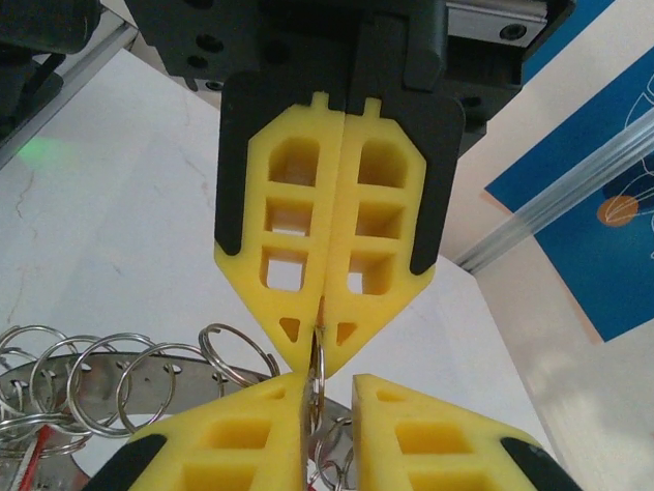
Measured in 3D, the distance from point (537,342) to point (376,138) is 71.3 centimeters.
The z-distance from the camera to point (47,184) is 29.8 centimeters.
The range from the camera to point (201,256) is 35.5 centimeters.
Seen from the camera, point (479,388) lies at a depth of 53.0 centimeters.
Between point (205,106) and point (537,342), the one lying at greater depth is point (537,342).
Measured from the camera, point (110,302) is 27.3 centimeters away.
